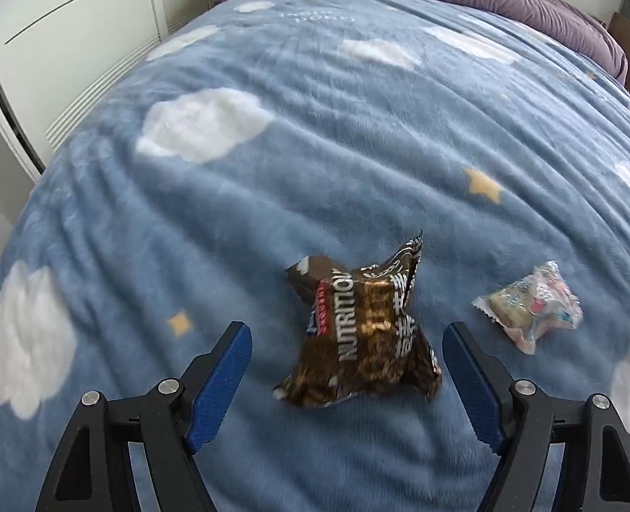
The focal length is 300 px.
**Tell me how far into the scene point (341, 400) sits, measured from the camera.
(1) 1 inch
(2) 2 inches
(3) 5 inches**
3

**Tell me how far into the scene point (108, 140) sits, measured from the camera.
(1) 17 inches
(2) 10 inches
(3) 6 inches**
2

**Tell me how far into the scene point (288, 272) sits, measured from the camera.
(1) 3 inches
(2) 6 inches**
2

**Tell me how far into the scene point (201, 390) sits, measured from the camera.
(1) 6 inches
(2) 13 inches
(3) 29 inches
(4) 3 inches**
4

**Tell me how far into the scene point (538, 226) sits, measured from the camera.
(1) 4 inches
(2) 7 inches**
2

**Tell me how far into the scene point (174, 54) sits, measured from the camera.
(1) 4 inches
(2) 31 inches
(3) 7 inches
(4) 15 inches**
4

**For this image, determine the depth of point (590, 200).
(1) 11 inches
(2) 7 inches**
2

